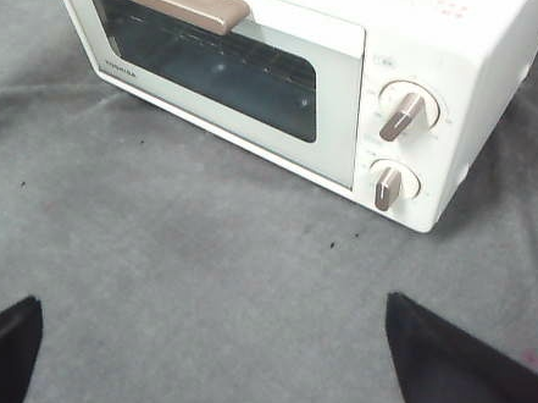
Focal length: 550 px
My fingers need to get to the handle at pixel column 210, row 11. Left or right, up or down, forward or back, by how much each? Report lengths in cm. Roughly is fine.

Left by 0 cm / up by 5 cm / forward by 26 cm

